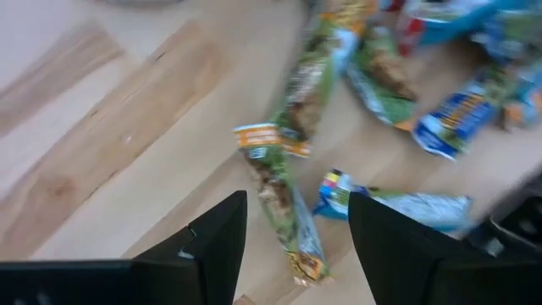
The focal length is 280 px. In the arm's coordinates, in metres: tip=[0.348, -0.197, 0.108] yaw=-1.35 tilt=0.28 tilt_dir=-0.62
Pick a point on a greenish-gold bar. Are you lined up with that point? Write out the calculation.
Greenish-gold bar: pixel (284, 211)
Where the gripper would land: (266, 166)
Offset right in the image ≈ 0.012 m
Offset up in the image ≈ -0.032 m
Image right, in the arm's axes = (cos(yaw), sin(yaw)) = (cos(-1.35), sin(-1.35)) = (0.219, -0.976)
Image up, in the arm's axes = (-sin(yaw), cos(yaw)) = (0.976, 0.219)
Move = offset right × image right + offset up × image up = 0.012 × (0.219, -0.976) + (-0.032) × (0.976, 0.219) = (-0.029, -0.019) m
New position = tip + move = (0.348, -0.197) + (-0.029, -0.019) = (0.319, -0.216) m
Distance to move = √((-0.029)² + (-0.019)²) = 0.035 m
Lined up (within 0.02 m)? 0.035 ≥ 0.02, so no
